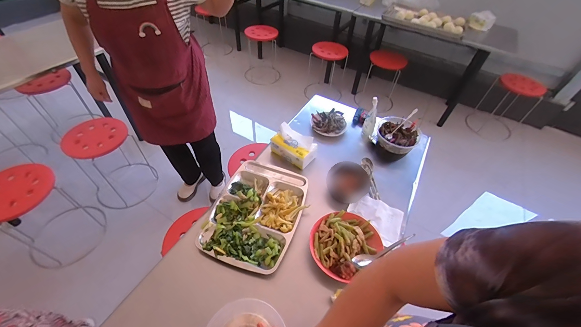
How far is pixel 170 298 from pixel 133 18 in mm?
833

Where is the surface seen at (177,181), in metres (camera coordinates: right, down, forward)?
(-0.728, 0.116, 1.645)

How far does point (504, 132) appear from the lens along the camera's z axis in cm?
222.3

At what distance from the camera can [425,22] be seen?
1841 mm

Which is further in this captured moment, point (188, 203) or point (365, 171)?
point (188, 203)

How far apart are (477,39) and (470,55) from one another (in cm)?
12.8

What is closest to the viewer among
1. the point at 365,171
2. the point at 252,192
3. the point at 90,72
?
the point at 252,192

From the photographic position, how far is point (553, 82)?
173.3 cm

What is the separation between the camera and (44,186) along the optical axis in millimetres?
1124

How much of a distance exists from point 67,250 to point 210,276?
119.1 centimetres

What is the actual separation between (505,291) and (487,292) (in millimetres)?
16

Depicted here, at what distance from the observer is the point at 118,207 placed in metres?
1.511

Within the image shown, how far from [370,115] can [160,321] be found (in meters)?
0.910

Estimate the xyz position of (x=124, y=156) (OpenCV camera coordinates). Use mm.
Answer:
(-1118, -50, 1717)

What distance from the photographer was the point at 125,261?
1.467 m

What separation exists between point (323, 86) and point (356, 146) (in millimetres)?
1662

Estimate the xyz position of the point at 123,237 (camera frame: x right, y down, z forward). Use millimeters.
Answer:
(-973, 433, 1482)

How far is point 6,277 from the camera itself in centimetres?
143.3

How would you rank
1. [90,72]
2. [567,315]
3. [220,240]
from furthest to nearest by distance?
1. [90,72]
2. [220,240]
3. [567,315]

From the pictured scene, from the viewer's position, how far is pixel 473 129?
7.396 feet

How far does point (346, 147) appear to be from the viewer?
1.024m

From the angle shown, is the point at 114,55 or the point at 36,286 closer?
the point at 114,55

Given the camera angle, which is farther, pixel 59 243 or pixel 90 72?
pixel 59 243
